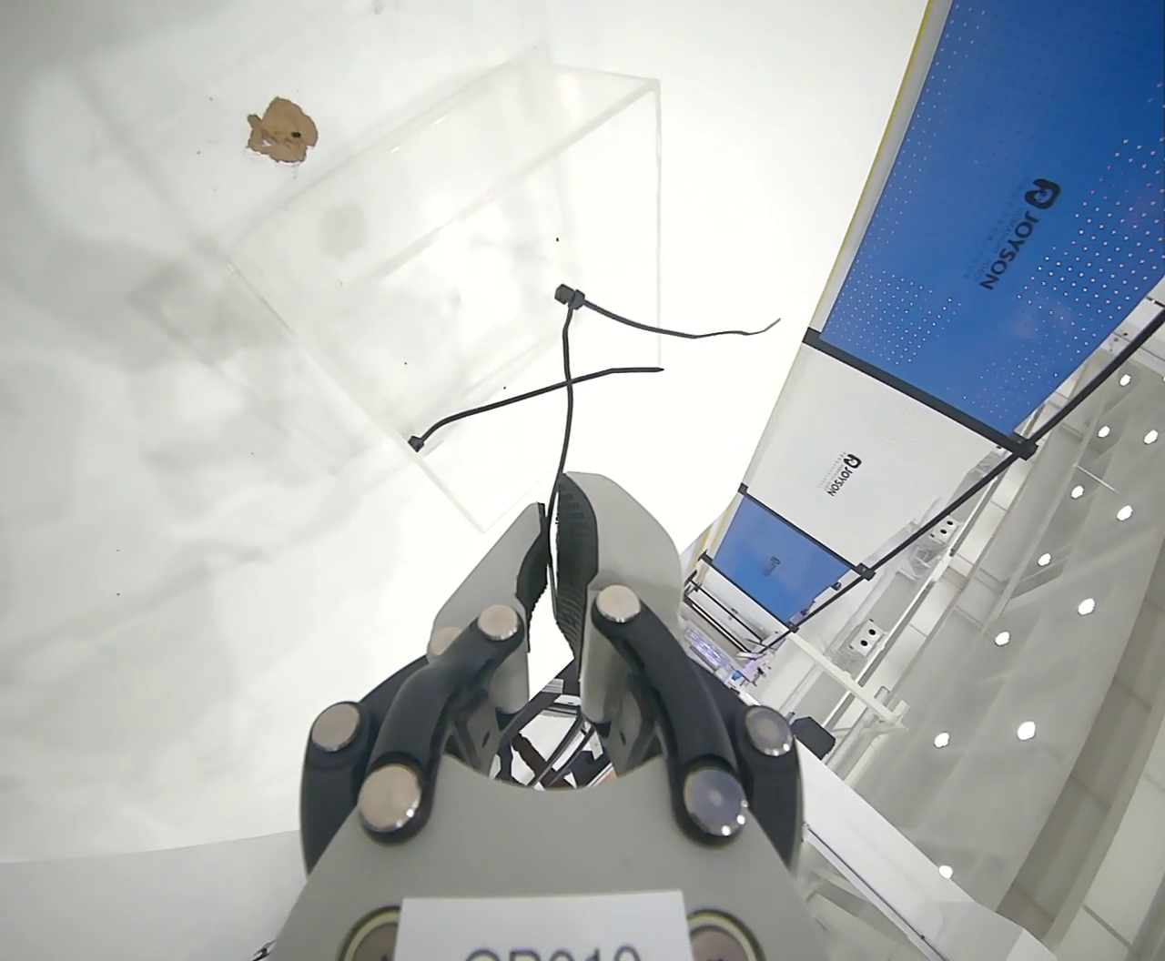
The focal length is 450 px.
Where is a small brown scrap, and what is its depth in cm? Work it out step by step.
Pixel: (280, 130)
Edges: (269, 157), (294, 103)
Span in pixels = √((294 − 269)² + (157 − 103)²) = 60 px
True span ≈ 1.3 cm
Depth = focal length × true span ÷ span in pixels = 450 × 1.3 ÷ 60 = 9.8 cm
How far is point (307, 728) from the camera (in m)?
0.227
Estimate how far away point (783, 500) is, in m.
3.513
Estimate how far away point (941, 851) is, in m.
3.104
